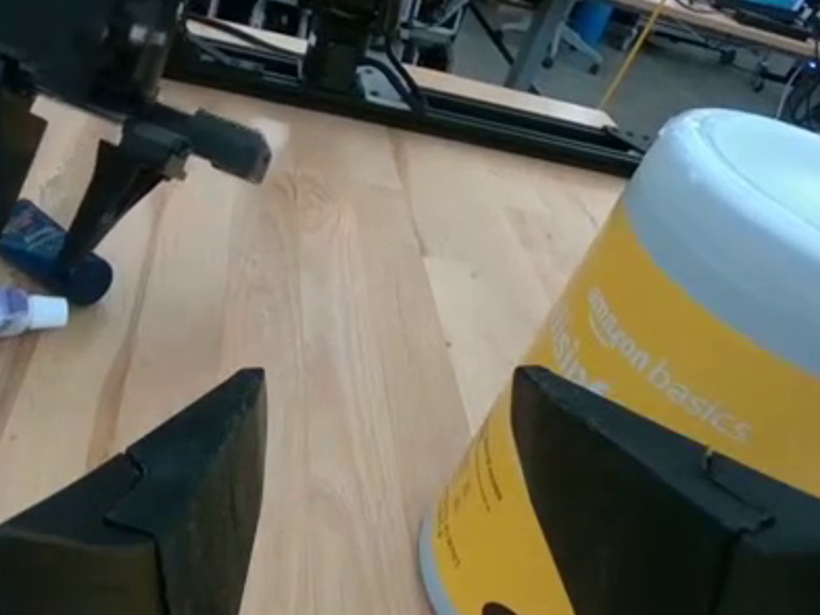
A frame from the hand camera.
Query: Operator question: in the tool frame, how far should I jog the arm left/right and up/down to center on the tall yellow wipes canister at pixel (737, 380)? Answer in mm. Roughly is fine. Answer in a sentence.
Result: Aligning the claw with the tall yellow wipes canister at pixel (737, 380) in gripper coordinates takes 94 mm to the right and 28 mm down.
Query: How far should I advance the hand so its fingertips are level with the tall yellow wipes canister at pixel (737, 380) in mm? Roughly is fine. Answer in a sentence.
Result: The gripper's remaining advance to be level with the tall yellow wipes canister at pixel (737, 380) is 54 mm.
